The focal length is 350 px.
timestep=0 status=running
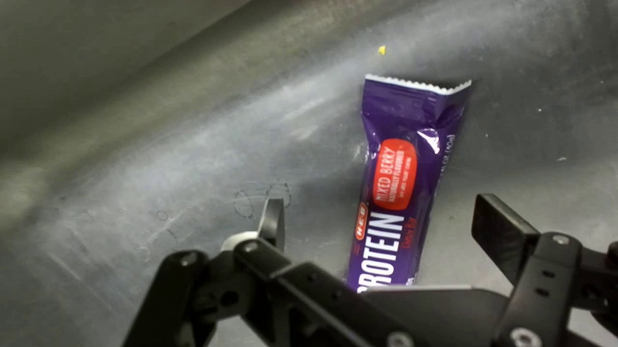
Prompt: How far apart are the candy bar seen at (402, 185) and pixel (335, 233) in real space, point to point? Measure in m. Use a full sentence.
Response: The 3D distance between the candy bar seen at (402, 185) and pixel (335, 233) comes to 0.052 m.

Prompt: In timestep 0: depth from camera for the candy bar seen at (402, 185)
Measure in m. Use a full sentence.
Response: From the look of it, the candy bar seen at (402, 185) is 0.174 m from the camera.

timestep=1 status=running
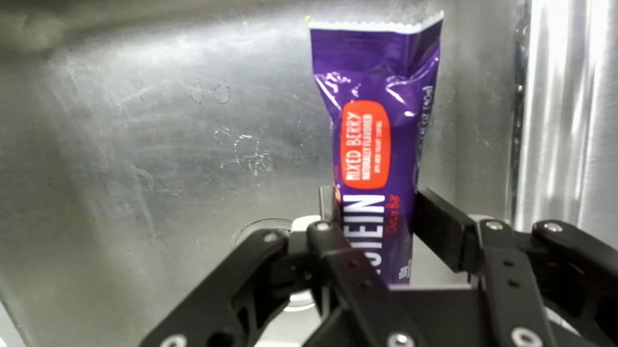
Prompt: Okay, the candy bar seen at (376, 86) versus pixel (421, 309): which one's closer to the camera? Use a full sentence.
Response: Measured from the camera, the closer of the candy bar seen at (376, 86) and pixel (421, 309) is pixel (421, 309).

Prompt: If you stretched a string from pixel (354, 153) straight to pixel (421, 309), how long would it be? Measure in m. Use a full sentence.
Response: As the crow flies, pixel (354, 153) to pixel (421, 309) is 0.068 m.

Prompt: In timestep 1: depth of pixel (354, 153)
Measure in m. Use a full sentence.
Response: Pixel (354, 153) is at a depth of 0.141 m.

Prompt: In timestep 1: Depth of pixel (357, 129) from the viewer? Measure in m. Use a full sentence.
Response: Measured from the camera, pixel (357, 129) is 0.138 m away.

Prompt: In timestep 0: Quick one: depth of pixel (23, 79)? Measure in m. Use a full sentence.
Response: Seen from the camera, pixel (23, 79) lies at a depth of 0.172 m.

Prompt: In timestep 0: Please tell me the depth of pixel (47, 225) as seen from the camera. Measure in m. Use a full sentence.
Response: The z-distance from the camera to pixel (47, 225) is 0.219 m.

